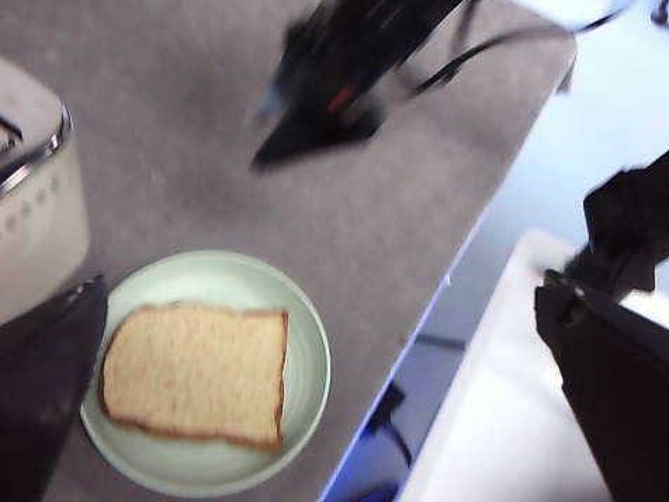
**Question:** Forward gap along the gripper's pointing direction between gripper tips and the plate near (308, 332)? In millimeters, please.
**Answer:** Approximately 359 millimetres.

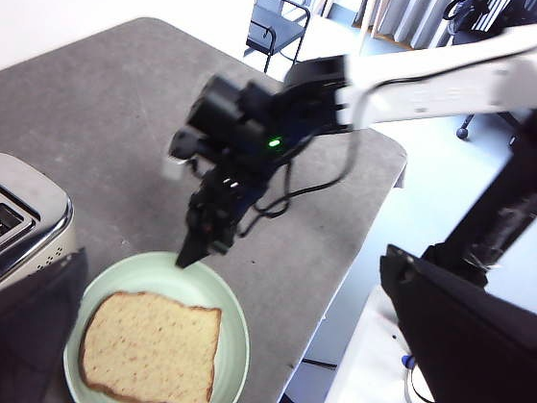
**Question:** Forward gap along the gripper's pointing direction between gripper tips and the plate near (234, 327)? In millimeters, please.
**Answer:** Approximately 322 millimetres.

